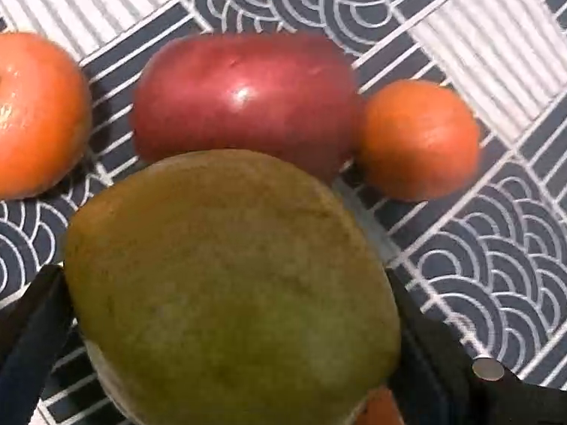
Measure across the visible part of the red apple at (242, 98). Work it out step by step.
Physical span ≈ 6.9 cm
Opposite edges: (137, 86), (362, 112)
Span in pixels = √((362 − 137)² + (112 − 86)²) = 226 px
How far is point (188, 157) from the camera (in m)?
0.100
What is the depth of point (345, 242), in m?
0.086
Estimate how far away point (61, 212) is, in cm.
17.8
